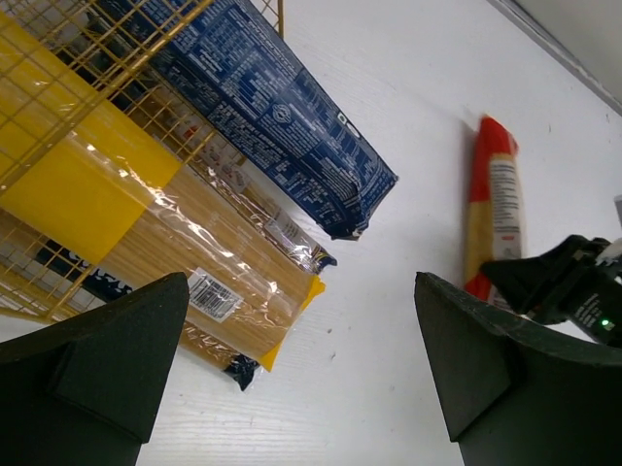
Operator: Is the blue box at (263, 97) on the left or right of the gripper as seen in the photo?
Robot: left
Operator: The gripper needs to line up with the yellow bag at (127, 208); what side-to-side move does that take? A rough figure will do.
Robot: left 0.10 m
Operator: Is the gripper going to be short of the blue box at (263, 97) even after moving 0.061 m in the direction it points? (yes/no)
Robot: yes
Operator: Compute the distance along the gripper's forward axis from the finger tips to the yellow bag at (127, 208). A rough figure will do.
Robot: about 0.07 m
